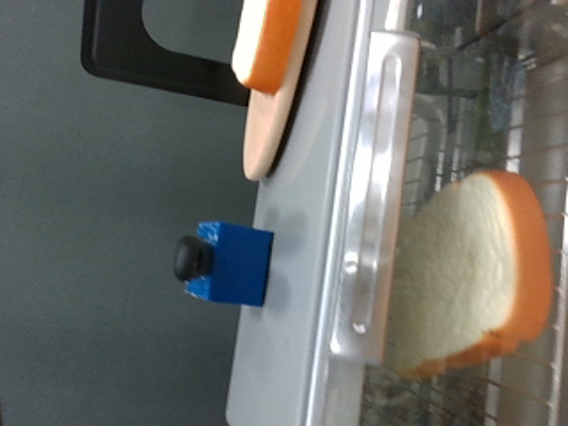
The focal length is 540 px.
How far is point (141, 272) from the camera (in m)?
0.591
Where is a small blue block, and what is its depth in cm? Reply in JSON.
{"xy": [235, 279], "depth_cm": 34.5}
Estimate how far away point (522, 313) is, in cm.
26.7
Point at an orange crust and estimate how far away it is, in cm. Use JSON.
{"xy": [265, 78], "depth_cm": 33.2}
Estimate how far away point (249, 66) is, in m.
0.333
